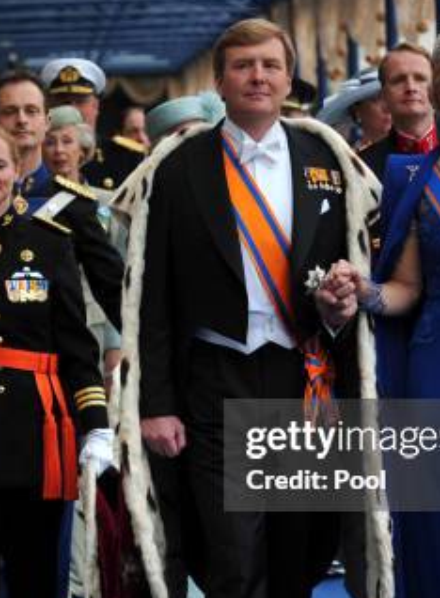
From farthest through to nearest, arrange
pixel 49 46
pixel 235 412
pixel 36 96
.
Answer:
pixel 49 46, pixel 36 96, pixel 235 412

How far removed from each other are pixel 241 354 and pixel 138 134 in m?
8.02

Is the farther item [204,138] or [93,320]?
[93,320]

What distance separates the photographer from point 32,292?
6026 mm

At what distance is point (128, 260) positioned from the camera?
18.1 ft

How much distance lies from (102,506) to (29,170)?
1555 mm

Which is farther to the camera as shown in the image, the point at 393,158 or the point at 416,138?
the point at 416,138

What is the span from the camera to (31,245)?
6083 millimetres

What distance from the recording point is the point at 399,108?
696 cm

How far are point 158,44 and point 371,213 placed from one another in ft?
94.2

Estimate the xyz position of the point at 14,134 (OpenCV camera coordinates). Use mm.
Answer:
(-634, -507, 6900)

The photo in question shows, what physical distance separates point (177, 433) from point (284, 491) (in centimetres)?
30

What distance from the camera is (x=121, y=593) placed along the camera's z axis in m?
5.54

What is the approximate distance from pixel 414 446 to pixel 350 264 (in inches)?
19.0

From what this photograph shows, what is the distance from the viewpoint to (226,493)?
210 inches

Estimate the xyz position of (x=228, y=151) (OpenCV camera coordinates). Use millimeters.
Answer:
(21, -364, 5508)

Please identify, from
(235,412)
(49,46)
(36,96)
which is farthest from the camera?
(49,46)

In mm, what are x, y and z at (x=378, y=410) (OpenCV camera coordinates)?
(392, 276, 5521)

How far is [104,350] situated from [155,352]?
88.2 inches

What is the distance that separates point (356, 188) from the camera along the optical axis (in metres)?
5.56

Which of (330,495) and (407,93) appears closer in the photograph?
(330,495)

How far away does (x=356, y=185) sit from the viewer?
18.2ft

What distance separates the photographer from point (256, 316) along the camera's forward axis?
5.35 meters
